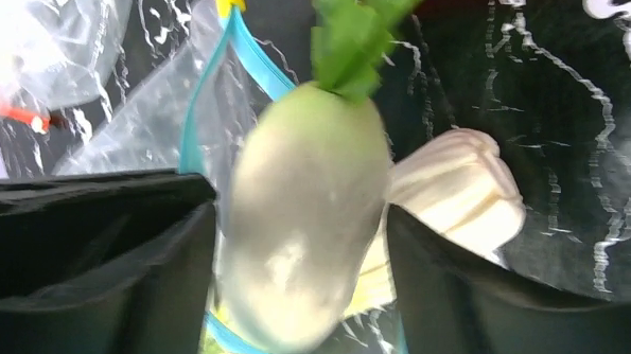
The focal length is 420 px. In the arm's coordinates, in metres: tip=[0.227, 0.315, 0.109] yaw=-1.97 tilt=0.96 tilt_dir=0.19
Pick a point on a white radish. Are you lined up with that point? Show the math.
White radish: pixel (297, 232)
Going straight down, the gripper lands at: (301, 216)
Offset right in the picture ≈ 0.011 m
Offset up in the picture ≈ 0.000 m
Picture right, in the arm's axes = (cos(yaw), sin(yaw)) = (cos(-1.97), sin(-1.97)) = (-0.389, -0.921)
Picture up, in the arm's axes = (-sin(yaw), cos(yaw)) = (0.921, -0.389)
Move = offset right × picture right + offset up × picture up = 0.011 × (-0.389, -0.921) + 0.000 × (0.921, -0.389) = (-0.004, -0.010) m
Goal = tip + move = (0.227, 0.315) + (-0.004, -0.010) = (0.223, 0.305) m
Distance to move = √((-0.004)² + (-0.010)²) = 0.011 m
Lined up (within 0.02 m)? 0.011 < 0.02, so yes
